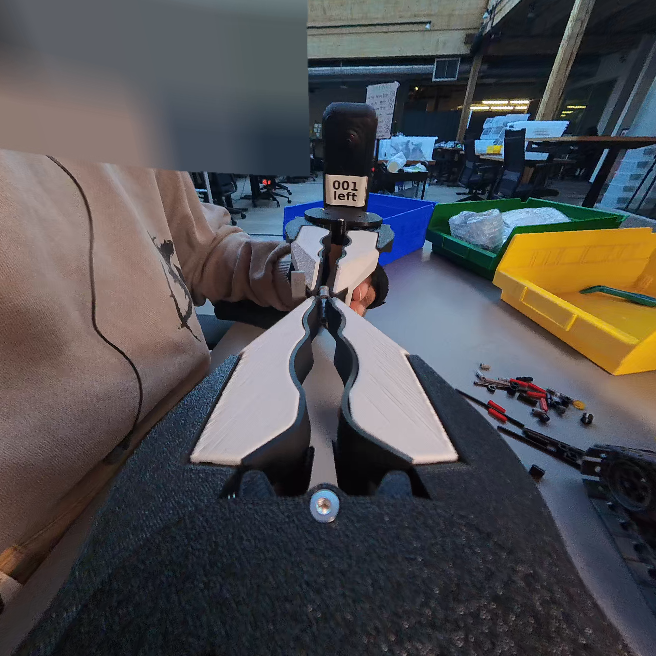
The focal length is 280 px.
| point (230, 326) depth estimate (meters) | 0.423 |
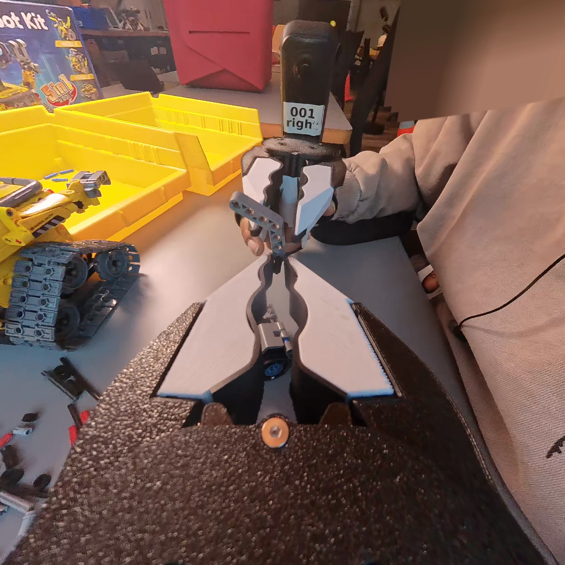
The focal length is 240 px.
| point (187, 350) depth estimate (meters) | 0.076 |
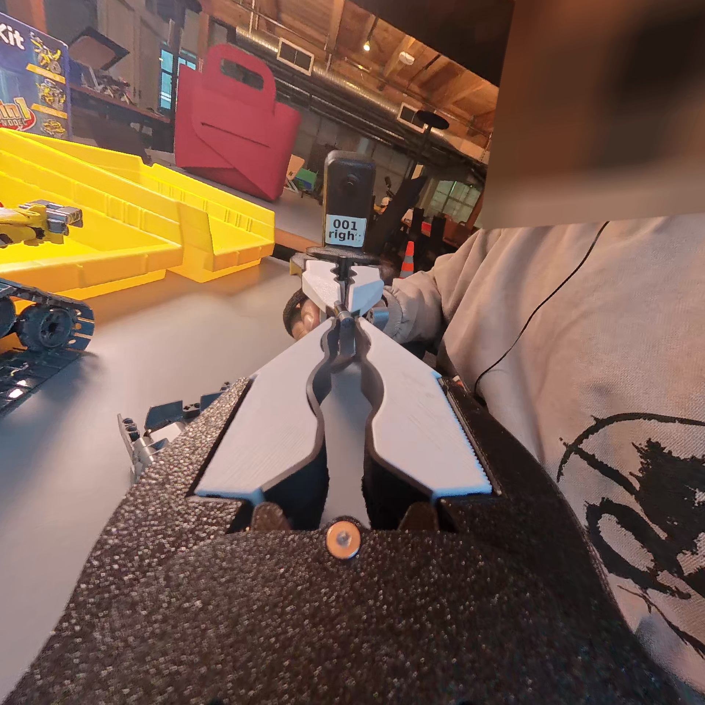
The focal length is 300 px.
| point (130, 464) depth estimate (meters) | 0.182 |
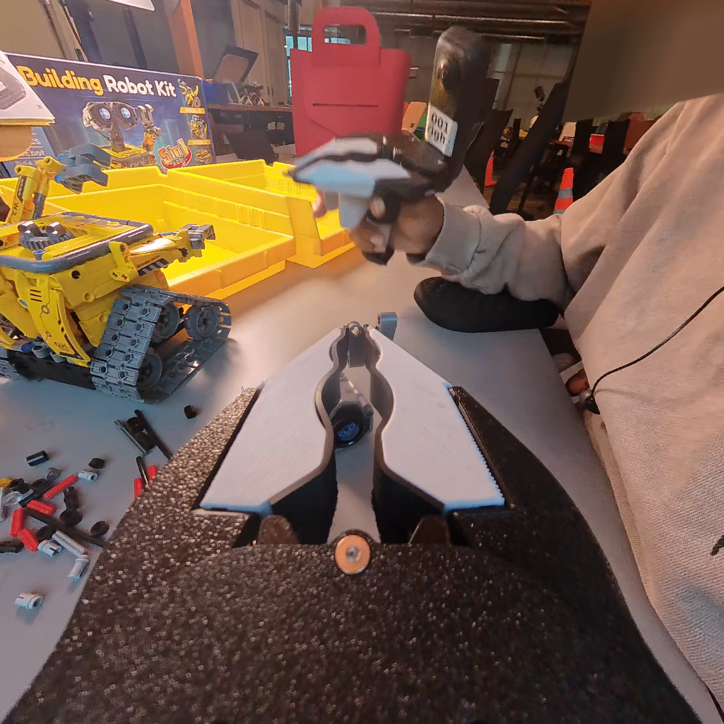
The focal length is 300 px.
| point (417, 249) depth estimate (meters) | 0.344 |
